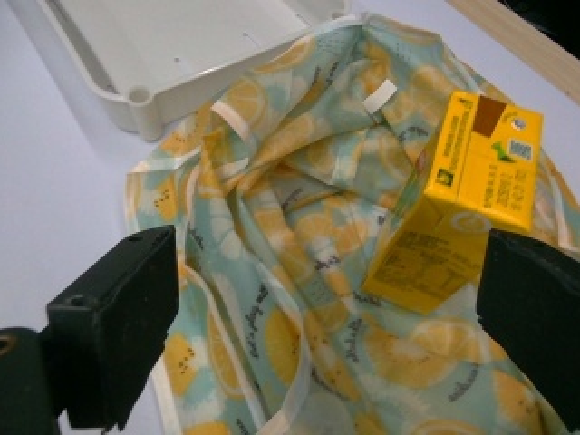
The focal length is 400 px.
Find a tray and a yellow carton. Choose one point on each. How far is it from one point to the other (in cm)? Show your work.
Tray: at (158, 49), depth ≈ 31.9 cm
Yellow carton: at (466, 194), depth ≈ 14.5 cm
Gap across the image ≈ 21.4 cm
Depth gap = 31.9 - 14.5 = 17.4 cm
Distance = √(gap across the image² + depth gap²) = √(21.4² + 17.4²) = 27.6 cm
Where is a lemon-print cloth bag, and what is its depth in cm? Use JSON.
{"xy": [296, 357], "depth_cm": 16.2}
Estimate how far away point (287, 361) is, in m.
0.160
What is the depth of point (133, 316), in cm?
7.3
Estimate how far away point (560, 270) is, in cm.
7.4
